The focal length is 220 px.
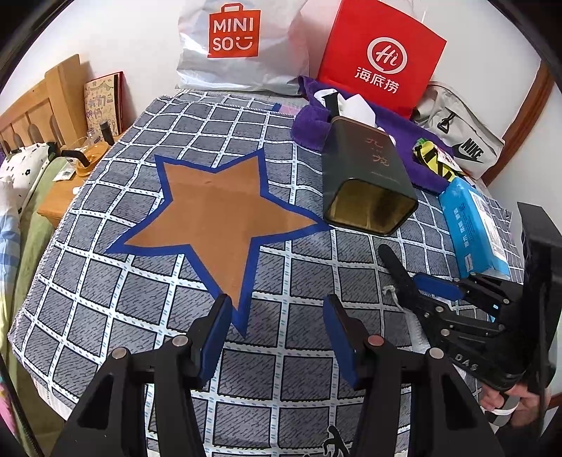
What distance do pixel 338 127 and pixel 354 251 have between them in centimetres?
13.3

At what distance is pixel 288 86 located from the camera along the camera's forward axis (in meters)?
0.317

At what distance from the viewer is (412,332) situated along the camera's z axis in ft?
0.530

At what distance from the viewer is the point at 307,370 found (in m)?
0.135

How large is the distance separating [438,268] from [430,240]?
38 mm

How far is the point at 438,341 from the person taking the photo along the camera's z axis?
0.112 meters

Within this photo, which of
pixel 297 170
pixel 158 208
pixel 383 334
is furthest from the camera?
pixel 297 170

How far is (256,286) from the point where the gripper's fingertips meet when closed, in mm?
32

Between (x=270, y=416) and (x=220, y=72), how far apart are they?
457mm

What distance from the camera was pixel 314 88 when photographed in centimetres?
28.0

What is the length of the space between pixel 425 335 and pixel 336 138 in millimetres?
216

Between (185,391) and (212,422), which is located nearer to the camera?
(185,391)

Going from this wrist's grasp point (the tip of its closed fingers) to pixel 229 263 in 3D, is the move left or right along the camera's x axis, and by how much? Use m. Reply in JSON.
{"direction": "left", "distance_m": 0.037}

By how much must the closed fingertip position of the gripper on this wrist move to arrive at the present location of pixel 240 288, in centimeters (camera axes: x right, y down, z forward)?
(-2.7, -0.2, 2.6)

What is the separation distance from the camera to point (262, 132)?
0.263 metres

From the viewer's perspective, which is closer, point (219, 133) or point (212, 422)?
point (212, 422)

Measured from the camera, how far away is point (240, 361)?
0.131 metres

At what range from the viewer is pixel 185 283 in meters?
0.150

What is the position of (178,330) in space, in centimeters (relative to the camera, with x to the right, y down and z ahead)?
(-6.9, 6.0, 13.2)

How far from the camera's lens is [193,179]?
19.9 centimetres

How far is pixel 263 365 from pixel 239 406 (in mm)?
35

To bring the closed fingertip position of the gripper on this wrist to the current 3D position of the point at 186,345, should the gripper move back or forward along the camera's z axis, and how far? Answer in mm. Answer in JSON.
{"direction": "back", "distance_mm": 61}

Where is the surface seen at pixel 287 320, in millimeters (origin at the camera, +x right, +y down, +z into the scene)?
(8, 55, 150)

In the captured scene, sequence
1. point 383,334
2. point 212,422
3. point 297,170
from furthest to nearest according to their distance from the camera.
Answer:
point 297,170
point 383,334
point 212,422

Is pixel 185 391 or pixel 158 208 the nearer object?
pixel 185 391

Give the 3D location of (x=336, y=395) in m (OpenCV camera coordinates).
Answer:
(0.043, 0.111, 0.127)

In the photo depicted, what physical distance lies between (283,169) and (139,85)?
59.2cm
